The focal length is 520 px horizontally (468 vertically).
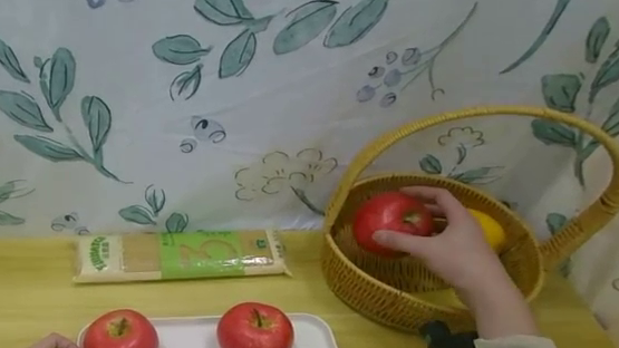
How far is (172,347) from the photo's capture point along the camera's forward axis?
571 millimetres

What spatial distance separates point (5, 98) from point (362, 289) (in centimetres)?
47.4

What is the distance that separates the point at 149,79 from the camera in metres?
0.569

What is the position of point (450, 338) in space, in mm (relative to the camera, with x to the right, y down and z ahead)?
(139, 186, 570)

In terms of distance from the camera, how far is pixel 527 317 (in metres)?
0.538

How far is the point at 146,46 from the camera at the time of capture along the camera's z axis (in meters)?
0.545

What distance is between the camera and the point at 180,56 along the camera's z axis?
1.833 ft

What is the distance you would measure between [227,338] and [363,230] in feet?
0.669

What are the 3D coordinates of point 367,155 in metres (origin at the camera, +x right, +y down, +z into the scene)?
(0.057, -0.019, 0.611)

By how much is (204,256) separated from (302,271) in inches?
5.25

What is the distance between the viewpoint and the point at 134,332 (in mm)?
515

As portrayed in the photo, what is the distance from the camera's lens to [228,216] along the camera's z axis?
74.1 centimetres

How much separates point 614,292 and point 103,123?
0.636 meters

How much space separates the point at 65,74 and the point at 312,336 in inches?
16.94

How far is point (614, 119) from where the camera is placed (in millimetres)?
762

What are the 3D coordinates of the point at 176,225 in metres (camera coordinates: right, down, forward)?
(-0.182, 0.078, 0.725)

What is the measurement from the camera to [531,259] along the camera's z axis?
719 millimetres

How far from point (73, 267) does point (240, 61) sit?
1.161 feet
